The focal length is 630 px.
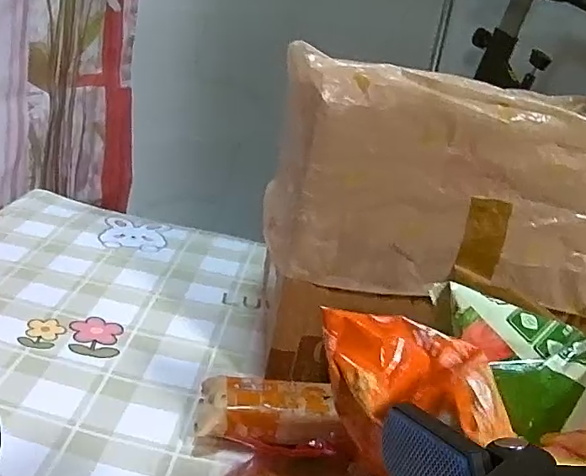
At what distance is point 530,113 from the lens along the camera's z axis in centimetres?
35.0

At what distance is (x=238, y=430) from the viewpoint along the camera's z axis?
0.365 meters

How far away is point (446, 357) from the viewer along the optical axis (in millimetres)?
271

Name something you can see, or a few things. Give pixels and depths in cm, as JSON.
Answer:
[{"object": "green bag", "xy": [555, 381], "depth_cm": 29.1}, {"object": "checked tablecloth", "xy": [33, 296], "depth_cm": 48.0}, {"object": "orange bag", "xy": [403, 372], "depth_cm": 27.0}, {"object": "exercise bike", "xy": [498, 57], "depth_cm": 143.0}, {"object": "plastic-wrapped cardboard box", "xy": [479, 187], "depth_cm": 36.7}]

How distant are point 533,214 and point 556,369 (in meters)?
0.115

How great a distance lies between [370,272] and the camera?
0.389 meters

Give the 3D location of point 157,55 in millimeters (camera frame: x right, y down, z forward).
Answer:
(-275, -385, 1259)

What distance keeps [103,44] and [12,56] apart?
0.228m

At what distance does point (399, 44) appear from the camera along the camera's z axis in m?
1.731

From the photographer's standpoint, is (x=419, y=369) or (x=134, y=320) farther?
(x=134, y=320)

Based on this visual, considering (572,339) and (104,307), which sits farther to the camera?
(104,307)

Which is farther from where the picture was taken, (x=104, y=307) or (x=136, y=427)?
(x=104, y=307)

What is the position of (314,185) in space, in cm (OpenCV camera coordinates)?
(1.3, -3.0, 36.8)

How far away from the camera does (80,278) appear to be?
522mm

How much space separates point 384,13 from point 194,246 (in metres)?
1.263

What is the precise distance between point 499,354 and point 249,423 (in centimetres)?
15.3

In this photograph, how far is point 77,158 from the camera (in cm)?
82.7

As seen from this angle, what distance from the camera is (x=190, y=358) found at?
44.7cm
